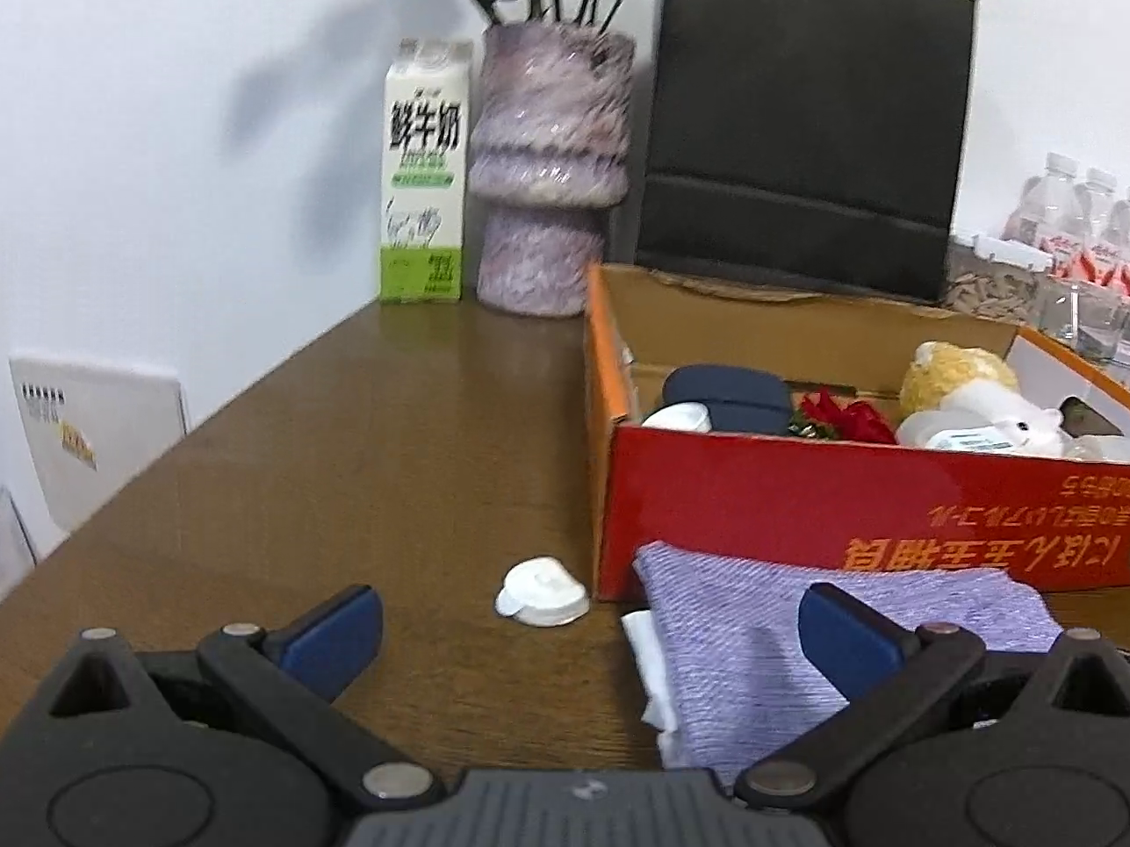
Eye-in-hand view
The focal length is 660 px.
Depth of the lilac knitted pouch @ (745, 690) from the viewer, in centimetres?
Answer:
Around 15.8cm.
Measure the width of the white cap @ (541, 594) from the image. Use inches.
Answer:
Probably around 1.2in.
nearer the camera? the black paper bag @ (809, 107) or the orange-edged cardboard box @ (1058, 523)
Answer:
That's the orange-edged cardboard box.
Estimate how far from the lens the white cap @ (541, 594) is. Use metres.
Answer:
Looks like 0.221m.
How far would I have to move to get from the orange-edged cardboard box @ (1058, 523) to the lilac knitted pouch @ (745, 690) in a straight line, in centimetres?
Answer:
~17.1cm
